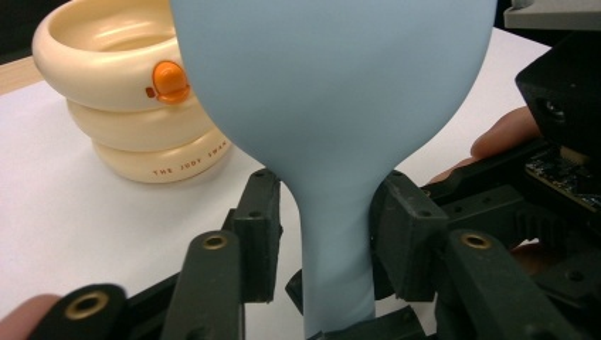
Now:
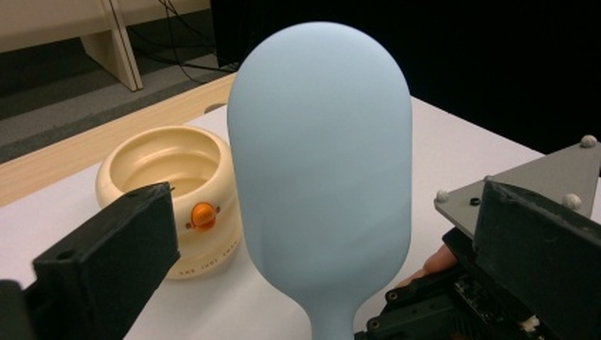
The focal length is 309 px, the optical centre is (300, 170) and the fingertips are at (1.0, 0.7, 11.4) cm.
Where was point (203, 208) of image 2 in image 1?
[168, 69]
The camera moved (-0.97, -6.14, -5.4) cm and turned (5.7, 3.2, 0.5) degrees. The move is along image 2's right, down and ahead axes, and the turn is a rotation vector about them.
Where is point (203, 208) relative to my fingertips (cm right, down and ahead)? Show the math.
Match in image 1: (168, 69)
Lens distortion: small
With the camera's turn undone = (168, 69) rotated by (-5.7, -3.2, -0.5) degrees = (150, 101)
Parallax in y = 101 - 208 = -107 px
Pixels from centre = 101 - 170 = -69 px
Depth = (focal length * move down - pixels from centre * move ahead) / parallax = (309 * (-6.14) - (-69) * (-5.4)) / (-107) = (-1897.26 - 372.6) / (-107) = -2269.86 / (-107) = 21.2 cm
Right of the camera = (x - centre x) * depth / focal length = (203 - 300) * 21.2 / 309 = -6.7 cm
Down from the camera = (y - centre y) * depth / focal length = (208 - 170) * 21.2 / 309 = 2.6 cm
Offset = (right, down, depth) - fingertips = (-6.7, 2.6, 21.2) - (1.0, 0.7, 11.4) = (-7.7, 1.9, 9.8) cm
Is that point where the fingertips would close? no
